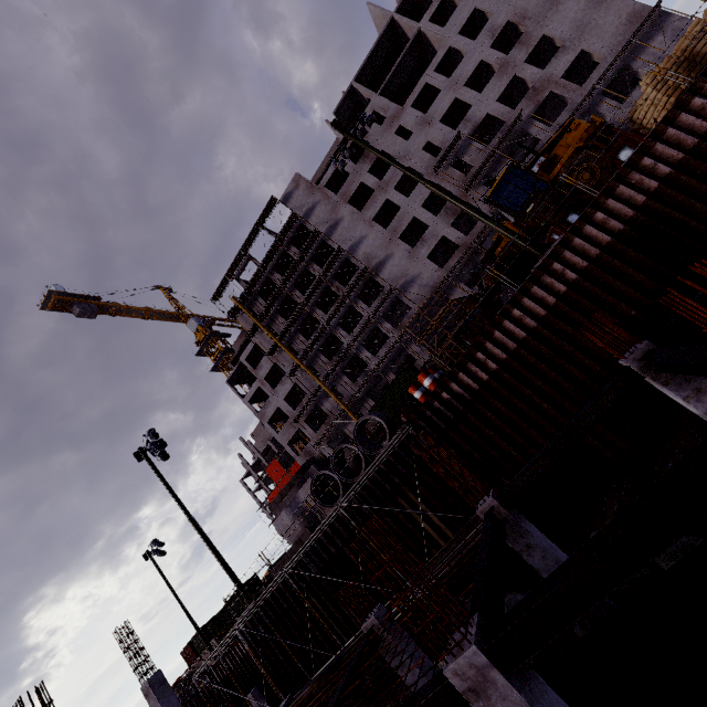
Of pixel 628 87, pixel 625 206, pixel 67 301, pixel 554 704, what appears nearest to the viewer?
pixel 554 704

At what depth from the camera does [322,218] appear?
43156 millimetres

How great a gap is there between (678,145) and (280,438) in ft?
141

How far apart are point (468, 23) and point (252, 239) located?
33886 millimetres

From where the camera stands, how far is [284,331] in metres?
43.8

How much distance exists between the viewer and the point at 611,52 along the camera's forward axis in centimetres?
3159

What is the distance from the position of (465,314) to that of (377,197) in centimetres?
3065

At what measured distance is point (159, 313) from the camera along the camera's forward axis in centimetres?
6259

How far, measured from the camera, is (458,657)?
4.38m

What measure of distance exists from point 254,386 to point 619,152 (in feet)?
141

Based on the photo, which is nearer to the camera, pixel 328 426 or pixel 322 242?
pixel 328 426

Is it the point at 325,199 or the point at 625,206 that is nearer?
the point at 625,206

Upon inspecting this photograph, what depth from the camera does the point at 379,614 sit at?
10266mm

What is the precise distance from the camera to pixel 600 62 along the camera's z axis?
33188mm

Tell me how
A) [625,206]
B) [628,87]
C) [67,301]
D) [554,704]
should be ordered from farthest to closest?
[67,301], [628,87], [625,206], [554,704]

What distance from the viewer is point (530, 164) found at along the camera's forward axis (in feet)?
51.4

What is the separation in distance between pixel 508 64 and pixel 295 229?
27821 millimetres

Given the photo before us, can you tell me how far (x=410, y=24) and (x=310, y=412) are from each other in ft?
150

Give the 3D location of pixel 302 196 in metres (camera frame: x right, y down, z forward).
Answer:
(-6.44, -19.75, 44.34)

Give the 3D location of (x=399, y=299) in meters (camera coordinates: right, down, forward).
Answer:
(5.46, -6.38, 42.09)

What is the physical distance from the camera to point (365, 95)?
140 feet

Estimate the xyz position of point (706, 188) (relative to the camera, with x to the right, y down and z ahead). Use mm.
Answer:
(10686, -5000, 10703)
